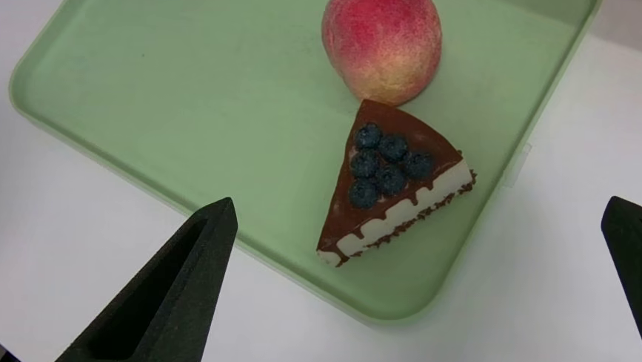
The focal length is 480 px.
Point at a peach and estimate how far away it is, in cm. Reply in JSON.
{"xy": [380, 16], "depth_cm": 25.3}
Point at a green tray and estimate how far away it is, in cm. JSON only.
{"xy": [176, 76], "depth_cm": 35.7}
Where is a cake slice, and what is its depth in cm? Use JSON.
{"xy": [406, 172], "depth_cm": 25.1}
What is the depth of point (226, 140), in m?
0.33
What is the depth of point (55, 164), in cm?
36.0
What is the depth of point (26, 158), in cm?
36.7
